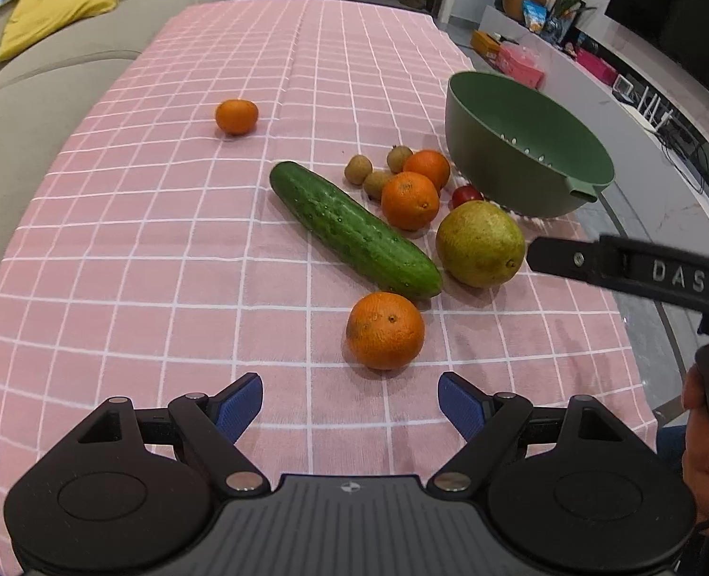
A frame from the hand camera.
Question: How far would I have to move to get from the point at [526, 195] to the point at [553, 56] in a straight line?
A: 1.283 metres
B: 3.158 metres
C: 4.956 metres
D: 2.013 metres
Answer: D

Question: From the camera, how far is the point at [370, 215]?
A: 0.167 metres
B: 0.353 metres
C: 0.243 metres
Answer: C

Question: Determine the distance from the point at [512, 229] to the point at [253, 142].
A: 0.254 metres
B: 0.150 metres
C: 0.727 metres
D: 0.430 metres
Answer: A

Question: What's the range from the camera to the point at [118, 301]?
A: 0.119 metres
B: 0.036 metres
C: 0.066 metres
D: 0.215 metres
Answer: D

